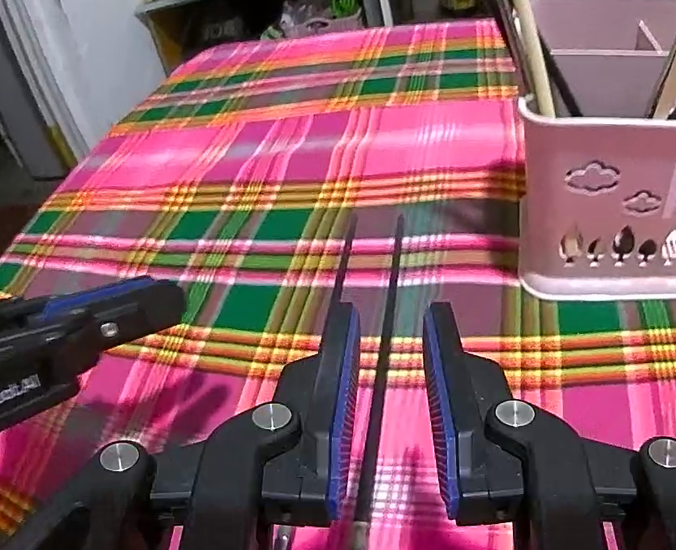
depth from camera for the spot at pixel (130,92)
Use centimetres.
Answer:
Somewhere near 135.6 cm.
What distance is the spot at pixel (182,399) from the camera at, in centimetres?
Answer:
Maybe 27.0 cm.
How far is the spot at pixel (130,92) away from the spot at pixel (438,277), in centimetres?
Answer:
The distance is about 138.6 cm.
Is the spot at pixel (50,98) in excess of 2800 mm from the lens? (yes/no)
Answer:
No.
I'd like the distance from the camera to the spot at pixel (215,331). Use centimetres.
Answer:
Approximately 30.0 cm.
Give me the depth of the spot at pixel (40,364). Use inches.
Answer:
Estimated at 4.8 in.
